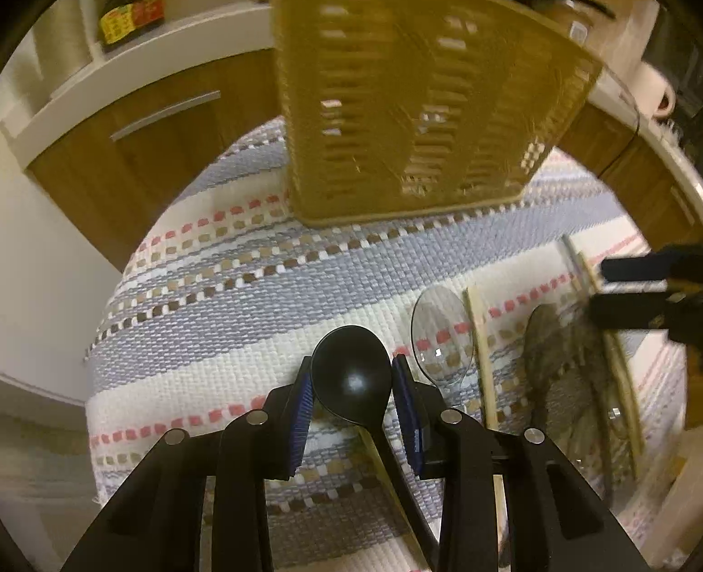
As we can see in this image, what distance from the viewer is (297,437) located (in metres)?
0.08

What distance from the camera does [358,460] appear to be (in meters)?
0.12

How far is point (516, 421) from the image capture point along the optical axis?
0.415 ft

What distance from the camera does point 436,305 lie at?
0.15 metres

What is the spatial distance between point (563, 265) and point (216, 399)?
0.25 m

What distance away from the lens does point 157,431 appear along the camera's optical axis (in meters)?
0.11

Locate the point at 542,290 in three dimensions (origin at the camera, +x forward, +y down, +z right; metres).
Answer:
(0.163, 0.002, 0.132)

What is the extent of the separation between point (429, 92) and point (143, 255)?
201mm

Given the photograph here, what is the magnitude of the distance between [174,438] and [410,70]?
0.15 meters

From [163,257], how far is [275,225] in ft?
0.27

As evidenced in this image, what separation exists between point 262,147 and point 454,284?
0.18 meters

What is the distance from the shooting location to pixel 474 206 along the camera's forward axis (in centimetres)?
18.4

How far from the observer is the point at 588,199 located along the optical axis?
0.21m

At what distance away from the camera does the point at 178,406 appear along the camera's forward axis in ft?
0.40

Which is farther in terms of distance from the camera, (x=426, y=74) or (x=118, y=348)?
(x=118, y=348)

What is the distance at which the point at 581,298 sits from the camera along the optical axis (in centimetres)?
16.2

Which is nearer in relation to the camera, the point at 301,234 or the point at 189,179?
the point at 301,234

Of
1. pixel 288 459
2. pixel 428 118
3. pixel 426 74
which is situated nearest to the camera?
pixel 288 459

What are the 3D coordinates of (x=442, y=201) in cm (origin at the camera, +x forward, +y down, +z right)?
(17.5, -5.7, 6.0)

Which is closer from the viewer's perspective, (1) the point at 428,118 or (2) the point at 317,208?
(1) the point at 428,118

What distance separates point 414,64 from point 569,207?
0.731 feet

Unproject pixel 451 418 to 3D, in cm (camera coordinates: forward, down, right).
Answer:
(7.5, 4.0, 3.1)

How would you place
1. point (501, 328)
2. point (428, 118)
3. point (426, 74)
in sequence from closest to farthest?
point (426, 74), point (428, 118), point (501, 328)
